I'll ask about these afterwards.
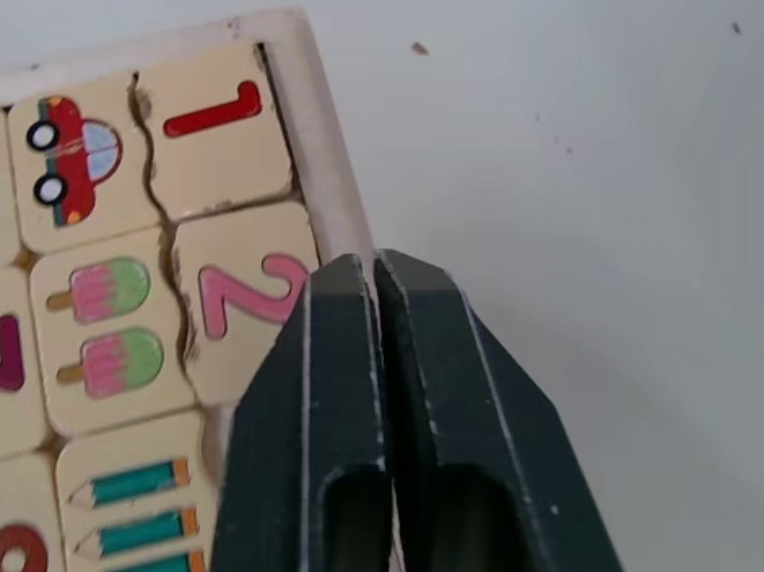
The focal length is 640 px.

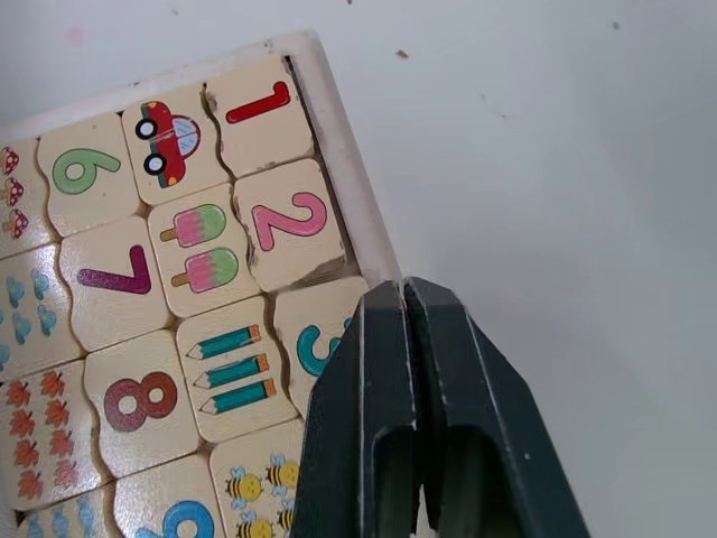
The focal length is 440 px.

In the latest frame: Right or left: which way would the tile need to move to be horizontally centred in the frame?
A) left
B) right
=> B
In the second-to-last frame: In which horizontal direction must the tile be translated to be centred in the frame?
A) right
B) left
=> A
